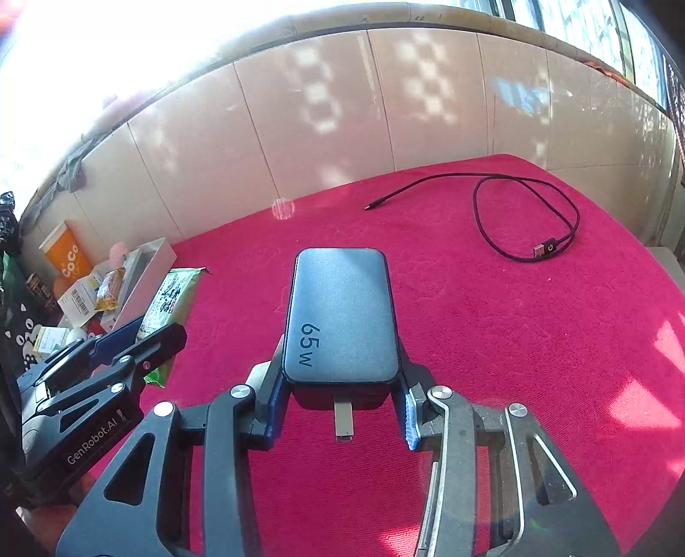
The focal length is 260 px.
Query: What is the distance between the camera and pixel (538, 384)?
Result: about 13.3 centimeters
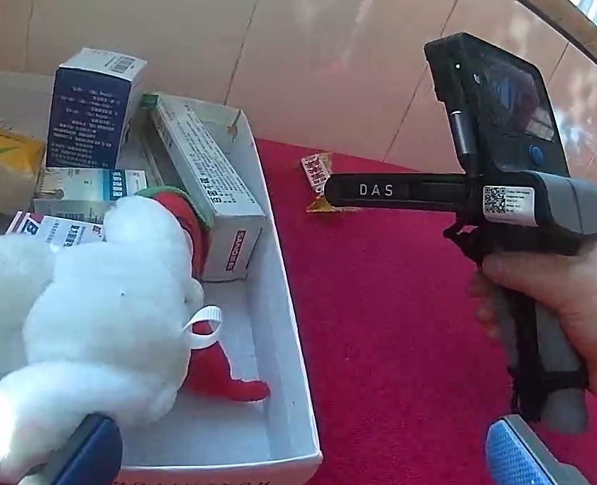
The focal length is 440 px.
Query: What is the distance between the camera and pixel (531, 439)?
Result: about 8.5 centimeters
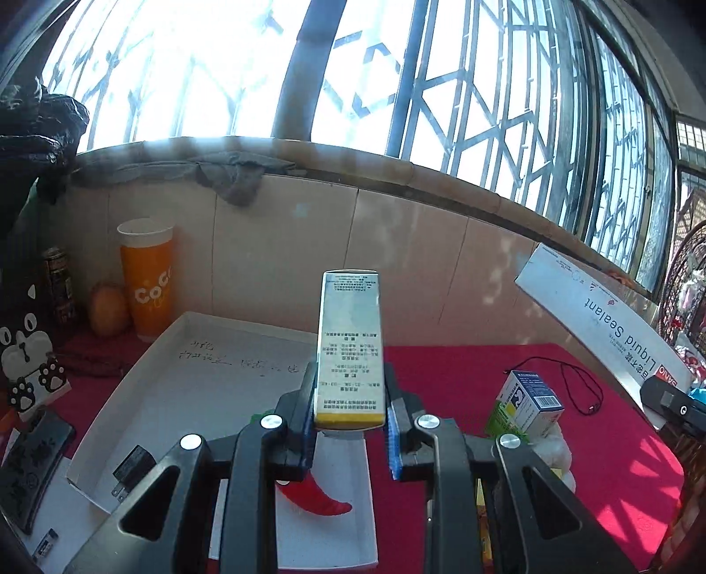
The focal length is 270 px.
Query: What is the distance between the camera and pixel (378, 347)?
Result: about 10.1 centimeters
